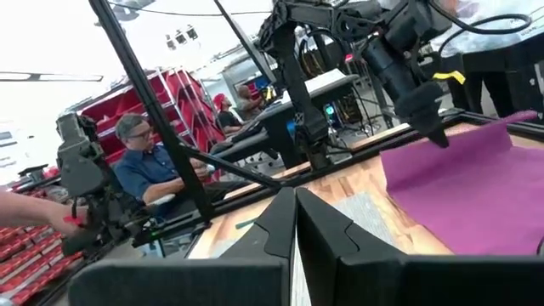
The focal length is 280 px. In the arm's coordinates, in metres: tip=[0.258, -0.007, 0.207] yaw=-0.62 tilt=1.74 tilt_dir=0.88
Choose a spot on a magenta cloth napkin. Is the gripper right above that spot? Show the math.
Magenta cloth napkin: at (465, 187)
Going straight down, the gripper lands: below the image
Gap right in the image ~ 0.237 m
Gap up in the image ~ 0.312 m
Image right, in the arm's axes = (cos(yaw), sin(yaw)) = (cos(-0.62), sin(-0.62)) = (0.814, -0.581)
Image up, in the arm's axes = (-sin(yaw), cos(yaw)) = (0.581, 0.814)
Move = gap right * image right + gap up * image up = 0.237 * (0.814, -0.581) + 0.312 * (0.581, 0.814) = (0.374, 0.116) m
New position = tip + move = (0.258, -0.007) + (0.374, 0.116) = (0.632, 0.109) m
Distance to move = sqrt(0.374**2 + 0.116**2) = 0.392 m
Lined up (within 0.02 m)? 0.392 >= 0.02, so no
